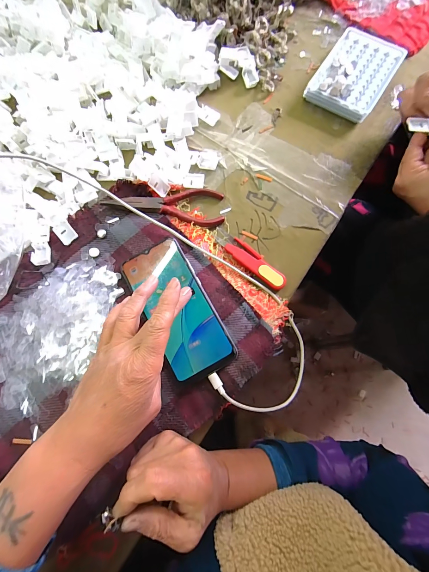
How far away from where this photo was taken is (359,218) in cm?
48.4

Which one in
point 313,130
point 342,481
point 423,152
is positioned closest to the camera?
point 342,481

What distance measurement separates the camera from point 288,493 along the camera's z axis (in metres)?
0.252

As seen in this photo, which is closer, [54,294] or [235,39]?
[54,294]

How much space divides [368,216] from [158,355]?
1.468 ft

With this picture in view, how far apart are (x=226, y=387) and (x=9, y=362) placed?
0.244 m

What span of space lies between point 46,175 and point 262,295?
1.080ft

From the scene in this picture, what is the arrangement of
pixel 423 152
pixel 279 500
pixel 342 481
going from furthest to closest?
pixel 423 152, pixel 342 481, pixel 279 500

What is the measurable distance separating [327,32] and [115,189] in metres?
0.422

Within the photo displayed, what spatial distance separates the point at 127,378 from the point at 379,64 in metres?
0.527

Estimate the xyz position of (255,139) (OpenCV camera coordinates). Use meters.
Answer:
(0.059, -0.208, 0.386)

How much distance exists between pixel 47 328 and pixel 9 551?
0.608 ft

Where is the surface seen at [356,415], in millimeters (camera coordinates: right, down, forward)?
(511, 464, 973)

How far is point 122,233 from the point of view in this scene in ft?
1.111

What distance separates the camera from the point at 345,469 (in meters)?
0.309

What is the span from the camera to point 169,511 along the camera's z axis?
0.716 feet

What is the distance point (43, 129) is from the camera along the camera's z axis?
1.205ft

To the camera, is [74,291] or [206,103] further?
[206,103]

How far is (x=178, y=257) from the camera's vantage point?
320mm

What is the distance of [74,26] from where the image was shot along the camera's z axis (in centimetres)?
42.6

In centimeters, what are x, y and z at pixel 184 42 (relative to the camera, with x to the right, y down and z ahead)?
(-4.3, -34.8, 38.6)

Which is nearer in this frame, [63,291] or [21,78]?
[63,291]

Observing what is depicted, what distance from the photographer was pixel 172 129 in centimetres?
36.9
